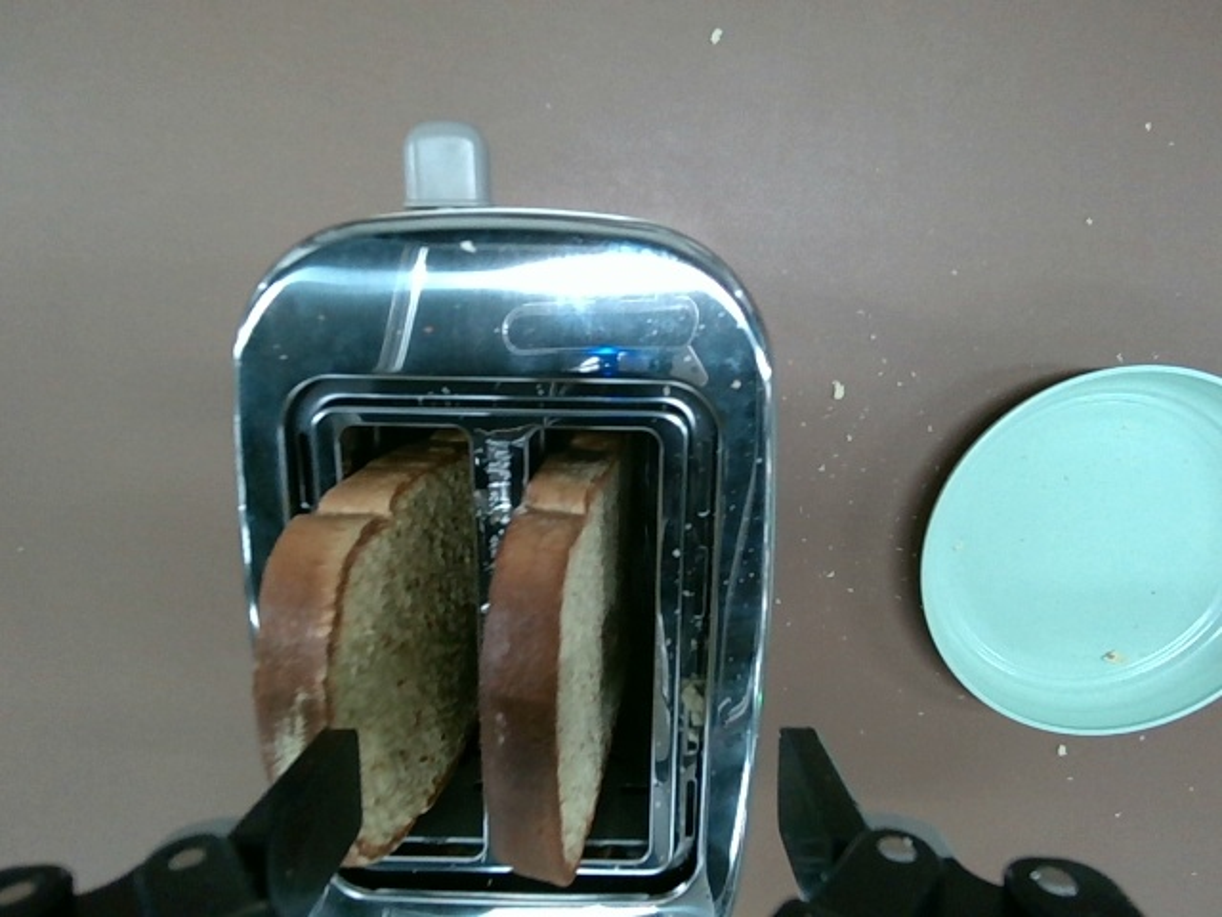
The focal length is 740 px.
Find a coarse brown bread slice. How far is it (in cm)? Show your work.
Position in the image: (367, 597)
Opposite edges: (365, 469), (365, 862)
Size in the image = 862 - 469 = 393 px
True size ~ 10.2 cm
Distance = focal length * true size / size in the image = 740 * 10.2 / 393 = 19.2 cm
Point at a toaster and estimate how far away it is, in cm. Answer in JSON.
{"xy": [516, 329], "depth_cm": 19.0}
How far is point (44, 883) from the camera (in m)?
0.10
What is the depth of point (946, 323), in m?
0.37
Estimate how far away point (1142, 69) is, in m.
0.34
